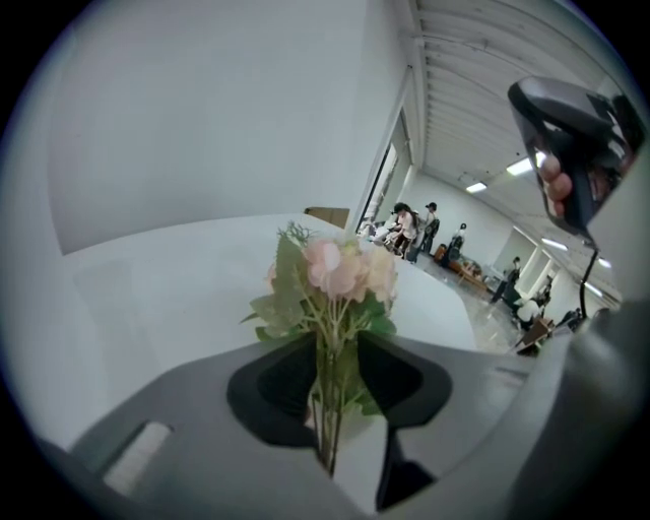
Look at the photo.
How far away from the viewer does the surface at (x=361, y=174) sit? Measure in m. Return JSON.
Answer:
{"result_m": 1.21}
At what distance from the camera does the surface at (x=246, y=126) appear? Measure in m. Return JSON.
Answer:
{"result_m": 0.37}
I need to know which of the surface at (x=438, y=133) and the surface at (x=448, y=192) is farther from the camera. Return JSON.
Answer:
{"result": "surface at (x=448, y=192)"}
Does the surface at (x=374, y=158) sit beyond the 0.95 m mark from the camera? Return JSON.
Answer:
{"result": true}
